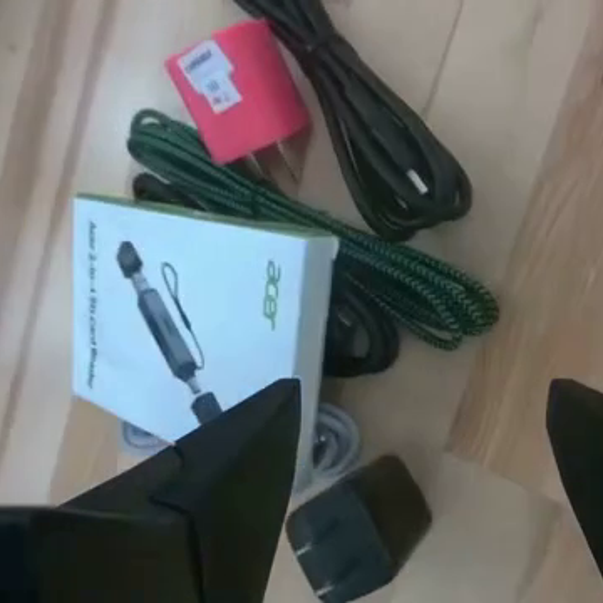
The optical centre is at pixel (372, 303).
(1) Determine the 3D coordinates of the red charger in the camera frame, defined as x right, y down, z forward, and express them in mm.
Solution: (-45, -72, 183)
